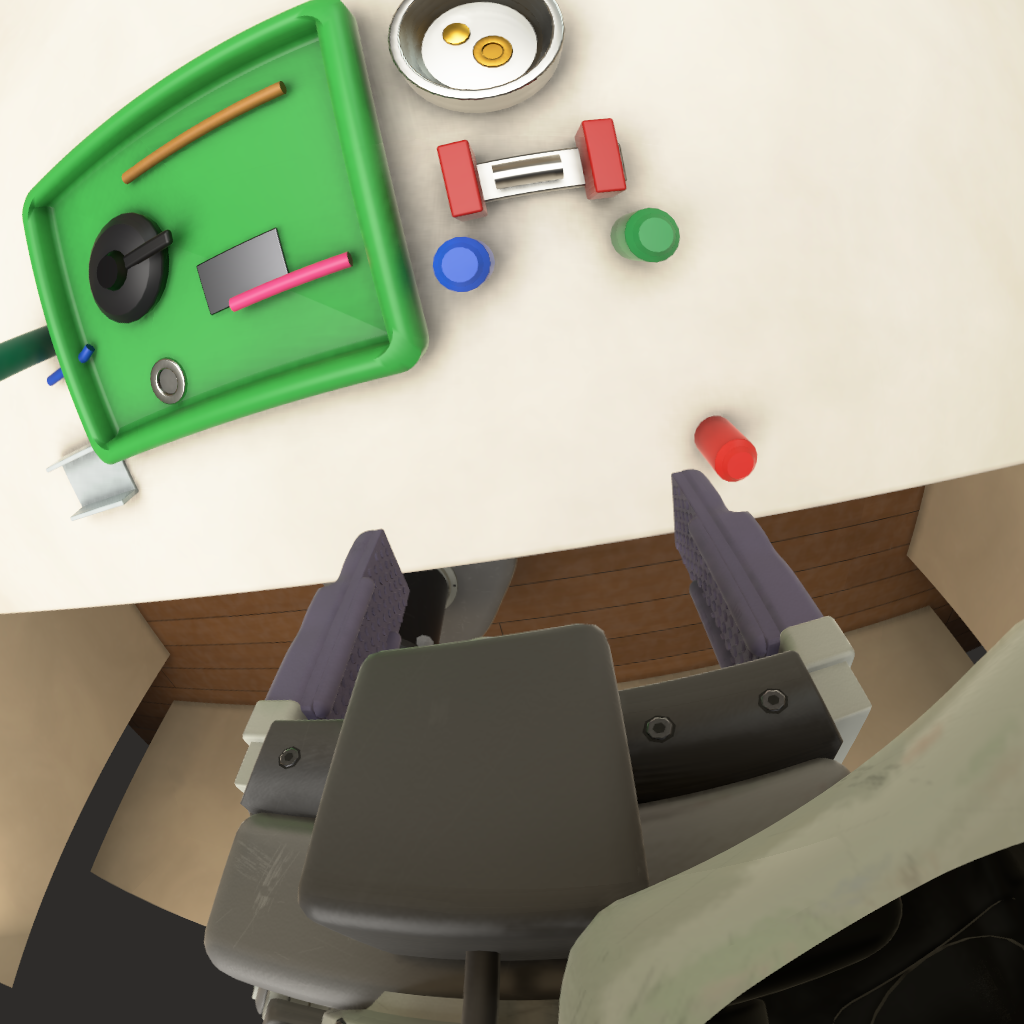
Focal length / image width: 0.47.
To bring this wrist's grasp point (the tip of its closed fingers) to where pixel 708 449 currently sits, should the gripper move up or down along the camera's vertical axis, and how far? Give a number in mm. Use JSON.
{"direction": "up", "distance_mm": 56}

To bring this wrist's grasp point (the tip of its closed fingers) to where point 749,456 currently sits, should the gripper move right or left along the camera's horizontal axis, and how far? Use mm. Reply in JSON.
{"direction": "right", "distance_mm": 167}

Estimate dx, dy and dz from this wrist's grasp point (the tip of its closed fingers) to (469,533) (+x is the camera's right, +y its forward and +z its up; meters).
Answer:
(-0.044, 0.269, -0.011)

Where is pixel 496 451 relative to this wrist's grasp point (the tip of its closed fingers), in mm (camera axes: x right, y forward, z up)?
(-19, 228, 57)

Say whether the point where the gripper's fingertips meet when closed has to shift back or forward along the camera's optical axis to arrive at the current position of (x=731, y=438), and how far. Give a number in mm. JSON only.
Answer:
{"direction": "forward", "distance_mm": 167}

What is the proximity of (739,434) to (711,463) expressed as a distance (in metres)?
0.03

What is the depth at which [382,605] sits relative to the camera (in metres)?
0.14

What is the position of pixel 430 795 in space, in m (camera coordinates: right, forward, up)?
(-0.008, 0.039, -0.026)

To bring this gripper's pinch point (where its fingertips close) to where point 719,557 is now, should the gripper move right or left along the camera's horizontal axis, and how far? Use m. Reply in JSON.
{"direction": "right", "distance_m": 0.043}

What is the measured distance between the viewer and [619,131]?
25.5 cm

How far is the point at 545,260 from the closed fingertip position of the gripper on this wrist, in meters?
0.24

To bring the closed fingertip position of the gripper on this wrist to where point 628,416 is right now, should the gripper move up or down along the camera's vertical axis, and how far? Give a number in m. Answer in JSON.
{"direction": "up", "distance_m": 0.084}

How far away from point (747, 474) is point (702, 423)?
2.41 inches

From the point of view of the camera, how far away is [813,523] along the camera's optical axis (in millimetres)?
1256

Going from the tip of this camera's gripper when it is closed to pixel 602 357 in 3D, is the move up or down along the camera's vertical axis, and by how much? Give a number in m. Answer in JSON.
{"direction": "up", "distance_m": 0.124}

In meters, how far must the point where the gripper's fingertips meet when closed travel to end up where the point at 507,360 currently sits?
0.23

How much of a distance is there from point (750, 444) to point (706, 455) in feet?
0.12

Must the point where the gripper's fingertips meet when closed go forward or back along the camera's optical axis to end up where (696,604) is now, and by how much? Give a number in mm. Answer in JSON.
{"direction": "back", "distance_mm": 31}

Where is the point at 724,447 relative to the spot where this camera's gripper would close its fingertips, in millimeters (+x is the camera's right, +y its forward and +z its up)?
(148, 166, 55)

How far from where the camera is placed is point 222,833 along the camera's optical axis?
1232mm
